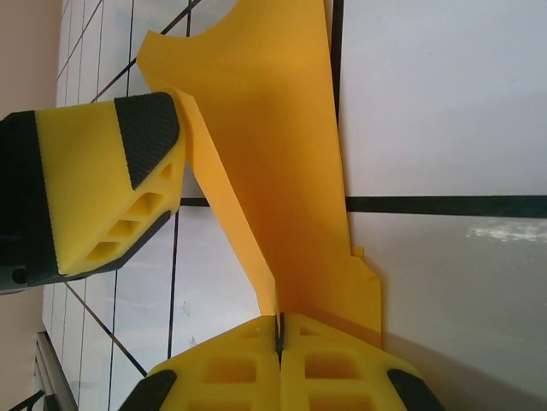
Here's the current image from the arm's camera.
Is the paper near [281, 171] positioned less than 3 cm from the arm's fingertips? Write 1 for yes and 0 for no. 0
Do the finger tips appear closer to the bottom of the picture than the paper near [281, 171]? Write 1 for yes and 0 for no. 1
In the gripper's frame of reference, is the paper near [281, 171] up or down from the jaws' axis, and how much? 3.8 cm up
